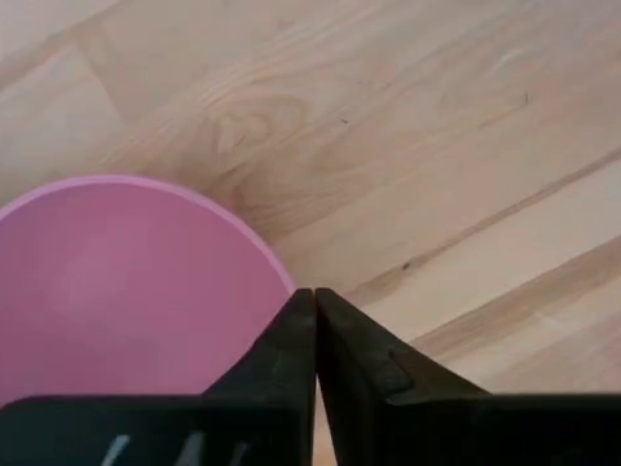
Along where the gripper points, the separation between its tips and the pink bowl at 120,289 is 0.114 m.
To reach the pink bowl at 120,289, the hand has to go left.
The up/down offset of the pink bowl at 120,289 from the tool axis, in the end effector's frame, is 0.052 m down.
